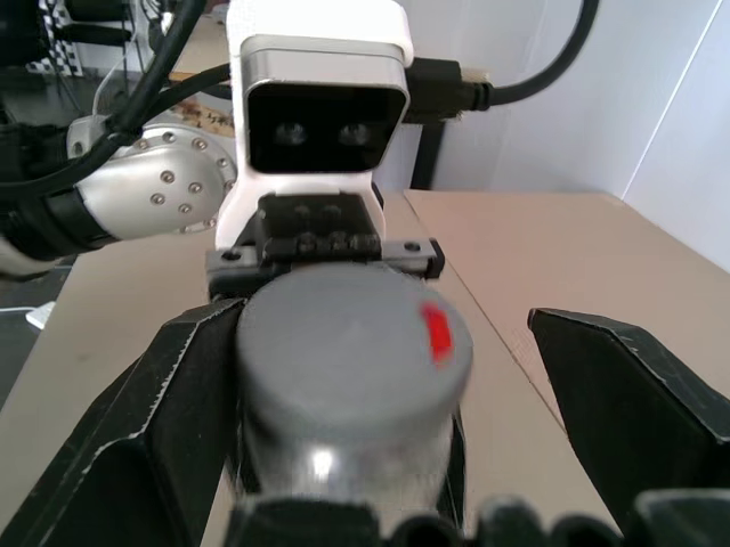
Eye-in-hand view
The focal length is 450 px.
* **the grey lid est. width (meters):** 0.046
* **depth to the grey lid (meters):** 0.082
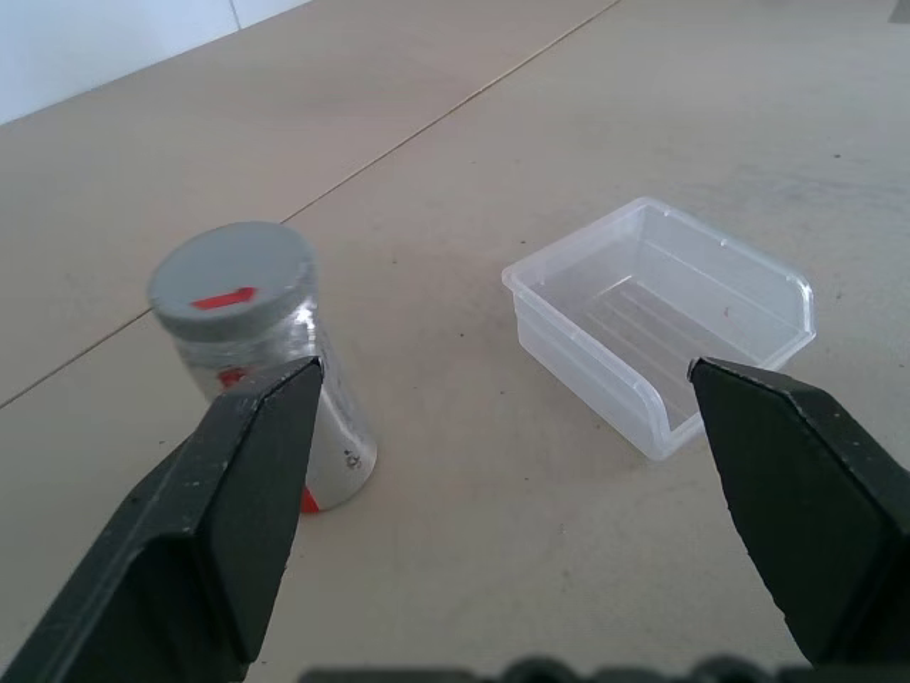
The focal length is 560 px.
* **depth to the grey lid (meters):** 0.161
